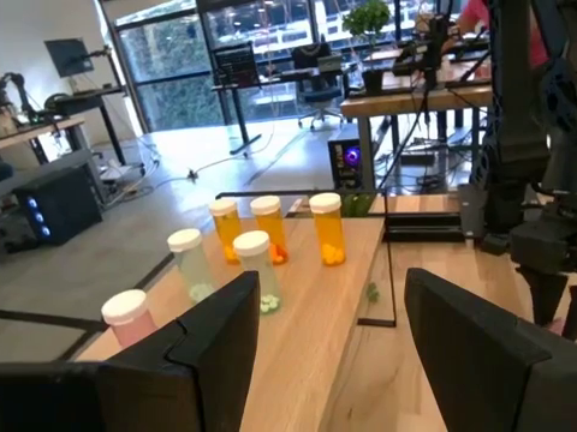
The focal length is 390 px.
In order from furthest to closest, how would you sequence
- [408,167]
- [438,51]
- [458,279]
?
[408,167], [438,51], [458,279]

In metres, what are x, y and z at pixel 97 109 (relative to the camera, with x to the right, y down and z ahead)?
(-2.099, -1.171, 4.321)

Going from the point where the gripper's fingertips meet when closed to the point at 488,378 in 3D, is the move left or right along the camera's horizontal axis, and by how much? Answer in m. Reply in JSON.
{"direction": "right", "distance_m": 0.023}

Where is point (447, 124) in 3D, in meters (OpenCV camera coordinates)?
(1.368, -0.788, 3.312)

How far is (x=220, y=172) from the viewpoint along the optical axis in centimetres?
402.7

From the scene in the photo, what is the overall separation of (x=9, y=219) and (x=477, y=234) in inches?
146.24

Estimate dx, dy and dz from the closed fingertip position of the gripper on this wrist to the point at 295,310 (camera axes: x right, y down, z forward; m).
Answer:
(-0.007, 0.053, 0.191)

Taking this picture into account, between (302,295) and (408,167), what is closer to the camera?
(302,295)

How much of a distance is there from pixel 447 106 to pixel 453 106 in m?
0.025

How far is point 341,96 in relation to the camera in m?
4.498

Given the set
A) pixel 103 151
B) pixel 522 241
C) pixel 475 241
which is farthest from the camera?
pixel 103 151

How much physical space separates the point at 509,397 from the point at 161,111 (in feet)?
18.217

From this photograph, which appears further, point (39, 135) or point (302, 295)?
point (39, 135)

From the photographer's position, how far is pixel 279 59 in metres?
4.389

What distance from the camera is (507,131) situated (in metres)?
0.515

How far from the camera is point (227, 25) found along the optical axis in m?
4.399

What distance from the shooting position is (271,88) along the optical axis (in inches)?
181.47

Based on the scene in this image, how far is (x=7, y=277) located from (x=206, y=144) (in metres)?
2.699

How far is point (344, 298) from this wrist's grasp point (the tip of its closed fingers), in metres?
0.201

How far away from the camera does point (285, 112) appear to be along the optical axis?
4703 millimetres

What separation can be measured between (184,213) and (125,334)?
305.7cm

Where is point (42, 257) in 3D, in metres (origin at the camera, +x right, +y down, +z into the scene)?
(-1.816, 0.308, 2.889)

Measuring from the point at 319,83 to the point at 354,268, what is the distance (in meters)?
4.428

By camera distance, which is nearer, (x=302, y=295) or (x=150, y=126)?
(x=302, y=295)

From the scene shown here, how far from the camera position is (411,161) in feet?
9.655

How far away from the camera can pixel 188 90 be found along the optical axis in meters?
4.951

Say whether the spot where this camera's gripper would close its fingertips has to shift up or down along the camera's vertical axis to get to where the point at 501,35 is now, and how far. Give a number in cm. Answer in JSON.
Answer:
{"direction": "up", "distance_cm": 25.2}
